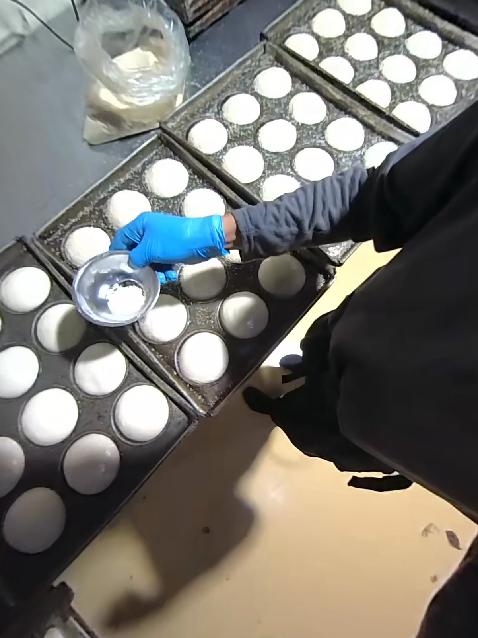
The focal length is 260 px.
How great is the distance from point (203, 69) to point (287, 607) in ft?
6.50

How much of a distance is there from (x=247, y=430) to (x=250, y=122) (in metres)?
1.26

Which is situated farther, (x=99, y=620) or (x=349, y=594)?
(x=349, y=594)

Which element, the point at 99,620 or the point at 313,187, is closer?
the point at 313,187

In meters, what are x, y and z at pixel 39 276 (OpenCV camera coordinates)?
(-0.411, -0.085, 0.538)

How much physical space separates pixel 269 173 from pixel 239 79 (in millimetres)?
292

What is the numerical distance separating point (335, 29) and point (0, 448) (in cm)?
122.5

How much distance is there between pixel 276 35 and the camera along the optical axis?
71.5 cm

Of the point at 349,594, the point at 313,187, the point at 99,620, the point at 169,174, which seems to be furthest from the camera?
the point at 349,594

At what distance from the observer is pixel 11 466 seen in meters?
0.44

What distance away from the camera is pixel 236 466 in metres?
1.24

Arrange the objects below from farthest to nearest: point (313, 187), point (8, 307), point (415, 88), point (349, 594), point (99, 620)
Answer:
point (349, 594) → point (99, 620) → point (415, 88) → point (8, 307) → point (313, 187)

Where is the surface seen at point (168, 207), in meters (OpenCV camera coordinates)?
(-0.157, -0.245, 0.588)

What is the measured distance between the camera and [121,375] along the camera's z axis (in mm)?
487

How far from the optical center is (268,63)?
0.69 m

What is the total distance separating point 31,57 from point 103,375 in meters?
0.92

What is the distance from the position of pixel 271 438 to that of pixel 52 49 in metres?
1.54

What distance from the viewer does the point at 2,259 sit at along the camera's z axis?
1.747 feet

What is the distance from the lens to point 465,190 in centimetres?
23.0

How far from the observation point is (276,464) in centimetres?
119.9

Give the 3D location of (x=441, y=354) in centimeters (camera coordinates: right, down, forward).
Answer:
(17.2, 3.1, 22.2)

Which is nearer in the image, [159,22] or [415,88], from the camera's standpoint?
[159,22]

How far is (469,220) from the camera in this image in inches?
8.55
